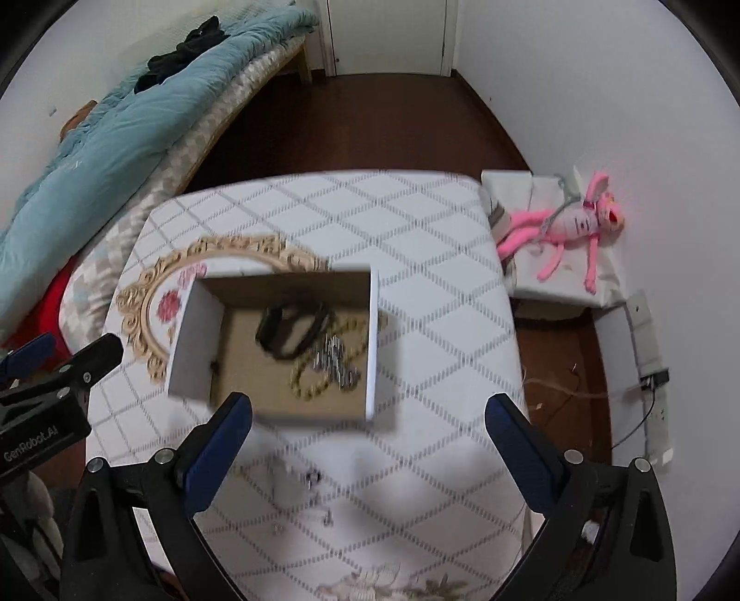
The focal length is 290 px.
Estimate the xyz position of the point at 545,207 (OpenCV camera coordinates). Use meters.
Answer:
(0.512, -0.309, 0.666)

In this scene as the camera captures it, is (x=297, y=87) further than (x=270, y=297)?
Yes

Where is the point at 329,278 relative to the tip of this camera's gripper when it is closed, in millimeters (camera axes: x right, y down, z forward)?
(-35, -68, 116)

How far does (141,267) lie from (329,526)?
0.440m

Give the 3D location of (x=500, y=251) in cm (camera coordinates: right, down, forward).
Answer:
(30.9, -14.7, 60.4)

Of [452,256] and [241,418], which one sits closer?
[241,418]

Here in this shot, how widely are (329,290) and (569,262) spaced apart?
672 millimetres

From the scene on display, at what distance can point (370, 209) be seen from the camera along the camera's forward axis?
0.354m

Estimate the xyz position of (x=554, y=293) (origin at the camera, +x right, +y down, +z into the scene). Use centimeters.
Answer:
(43.6, -4.8, 56.3)

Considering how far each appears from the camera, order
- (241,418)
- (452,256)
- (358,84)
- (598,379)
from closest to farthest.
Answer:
(241,418), (452,256), (598,379), (358,84)

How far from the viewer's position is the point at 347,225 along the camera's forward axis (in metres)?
0.344

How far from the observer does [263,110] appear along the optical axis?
134.3 centimetres

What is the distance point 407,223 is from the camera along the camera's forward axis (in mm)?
342

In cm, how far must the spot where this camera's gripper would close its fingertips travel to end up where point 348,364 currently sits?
14.2

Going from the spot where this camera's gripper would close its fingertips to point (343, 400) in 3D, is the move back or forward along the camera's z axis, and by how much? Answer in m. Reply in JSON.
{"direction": "forward", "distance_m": 0.128}

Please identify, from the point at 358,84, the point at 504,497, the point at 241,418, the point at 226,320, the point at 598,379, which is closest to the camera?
the point at 241,418

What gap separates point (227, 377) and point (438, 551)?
276 millimetres

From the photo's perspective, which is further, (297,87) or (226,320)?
(297,87)

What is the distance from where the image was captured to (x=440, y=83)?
1461mm

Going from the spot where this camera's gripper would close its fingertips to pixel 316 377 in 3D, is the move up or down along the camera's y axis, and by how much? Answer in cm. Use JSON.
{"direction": "down", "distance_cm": 2.3}

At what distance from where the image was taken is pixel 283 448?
0.794ft

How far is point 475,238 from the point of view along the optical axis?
1.079 feet

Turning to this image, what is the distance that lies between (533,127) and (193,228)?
1188 millimetres

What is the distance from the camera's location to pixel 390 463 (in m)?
0.233

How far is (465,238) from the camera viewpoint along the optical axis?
33.0 cm

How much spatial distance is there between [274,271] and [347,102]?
1.603 meters

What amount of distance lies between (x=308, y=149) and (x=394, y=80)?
104.3cm
